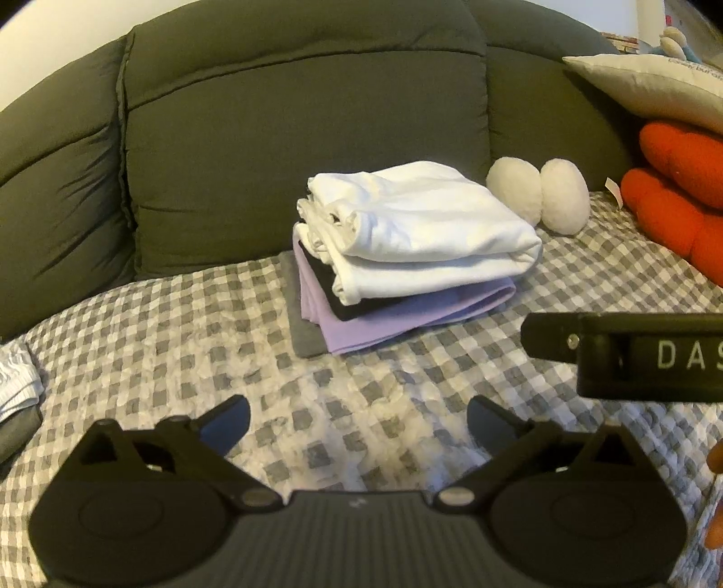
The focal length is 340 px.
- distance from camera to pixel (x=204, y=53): 338mm
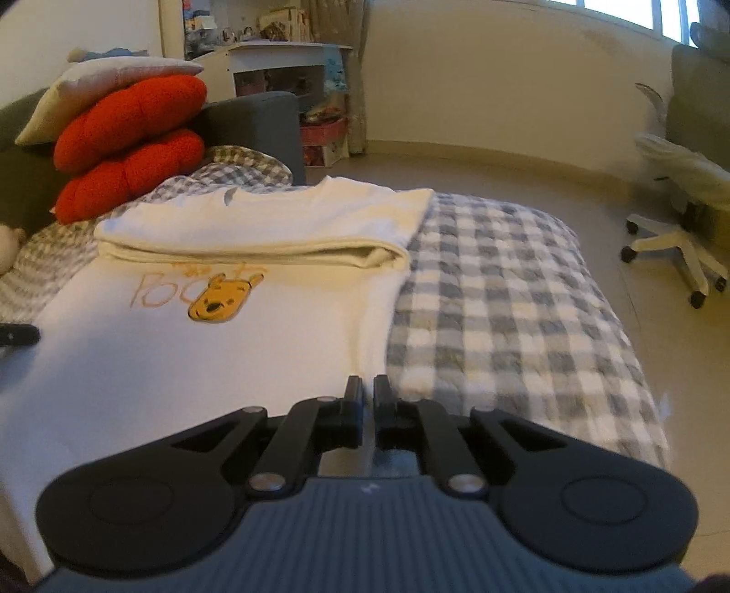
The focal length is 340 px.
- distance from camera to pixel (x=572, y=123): 1545mm
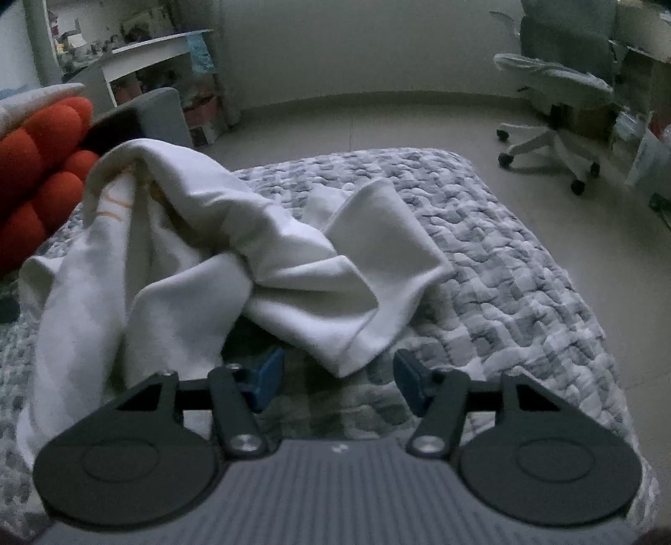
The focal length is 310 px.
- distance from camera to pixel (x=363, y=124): 1599mm
